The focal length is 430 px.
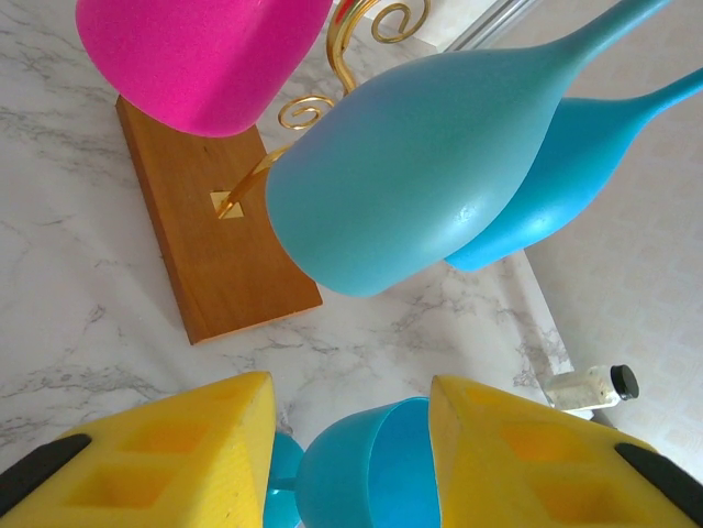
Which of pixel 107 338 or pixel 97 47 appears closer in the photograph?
pixel 97 47

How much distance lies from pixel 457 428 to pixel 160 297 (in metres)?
0.30

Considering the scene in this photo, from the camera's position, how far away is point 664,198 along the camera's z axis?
62.0 centimetres

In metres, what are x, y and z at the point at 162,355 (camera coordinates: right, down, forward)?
(-0.136, 0.067, 0.308)

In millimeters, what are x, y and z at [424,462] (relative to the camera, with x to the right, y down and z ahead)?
(40, 109, 232)

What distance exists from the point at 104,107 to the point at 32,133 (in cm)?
6.2

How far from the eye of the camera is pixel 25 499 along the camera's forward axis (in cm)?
5.1

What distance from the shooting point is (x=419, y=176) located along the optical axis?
14.4 centimetres

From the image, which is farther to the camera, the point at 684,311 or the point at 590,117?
the point at 684,311

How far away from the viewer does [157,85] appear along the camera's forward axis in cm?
15.7

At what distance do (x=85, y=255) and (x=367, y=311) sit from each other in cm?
25.9

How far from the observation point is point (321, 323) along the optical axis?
0.41 meters

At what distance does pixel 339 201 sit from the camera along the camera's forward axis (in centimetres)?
15.9

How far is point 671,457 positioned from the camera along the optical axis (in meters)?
0.65

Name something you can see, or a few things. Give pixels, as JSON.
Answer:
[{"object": "light-blue glass", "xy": [417, 164]}, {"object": "upright blue glass", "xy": [363, 473]}]

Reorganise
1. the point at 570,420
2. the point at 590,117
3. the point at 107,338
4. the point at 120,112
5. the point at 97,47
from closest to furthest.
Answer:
the point at 570,420, the point at 97,47, the point at 590,117, the point at 107,338, the point at 120,112

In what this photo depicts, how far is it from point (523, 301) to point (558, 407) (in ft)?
0.52

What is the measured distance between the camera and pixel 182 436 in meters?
0.07
